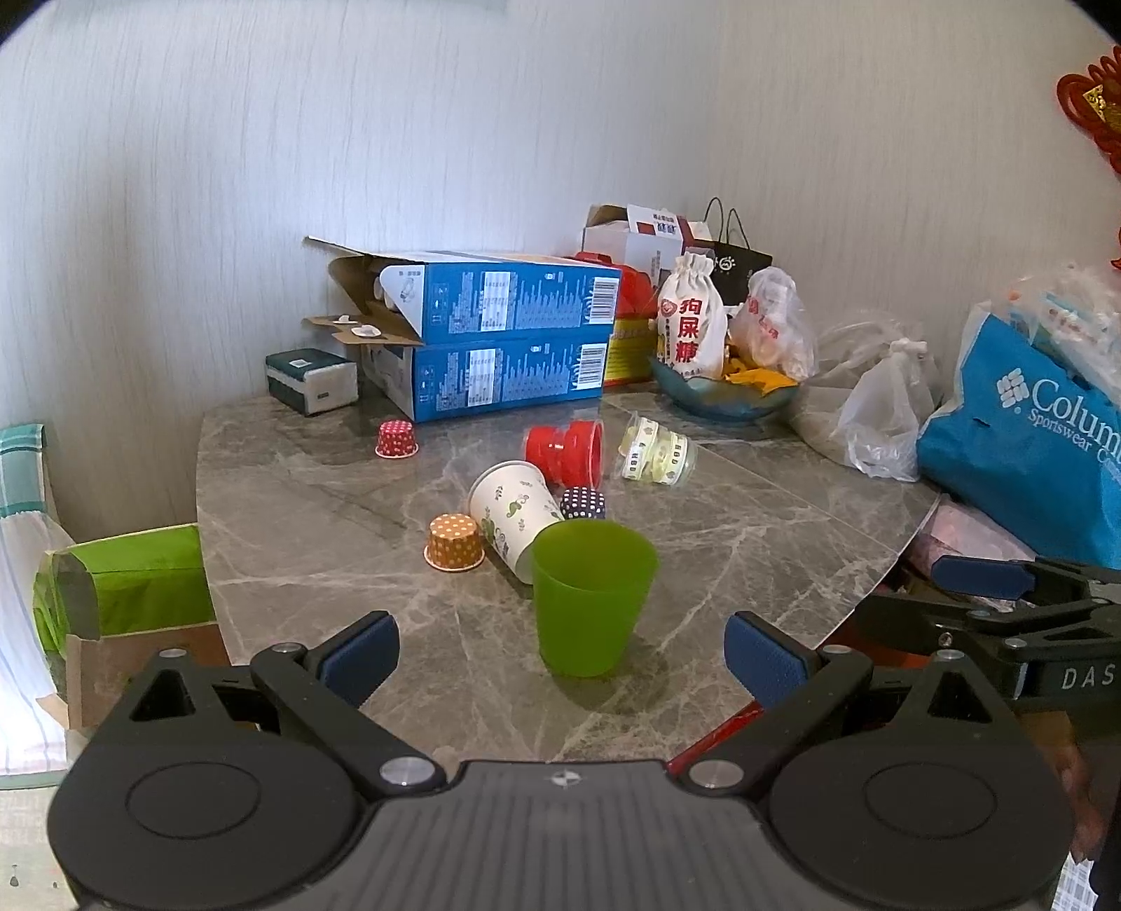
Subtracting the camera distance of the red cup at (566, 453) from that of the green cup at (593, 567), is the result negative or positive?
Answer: Negative.
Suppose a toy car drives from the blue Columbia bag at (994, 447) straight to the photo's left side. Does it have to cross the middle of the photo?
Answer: Yes.
